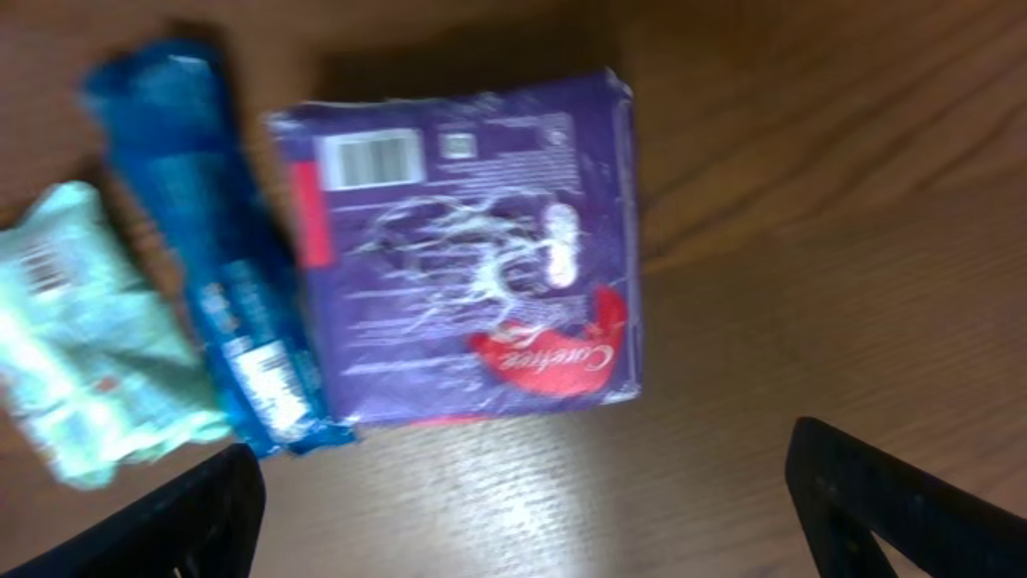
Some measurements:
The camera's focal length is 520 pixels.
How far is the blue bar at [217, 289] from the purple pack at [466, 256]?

0.103 m

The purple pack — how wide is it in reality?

0.121 m

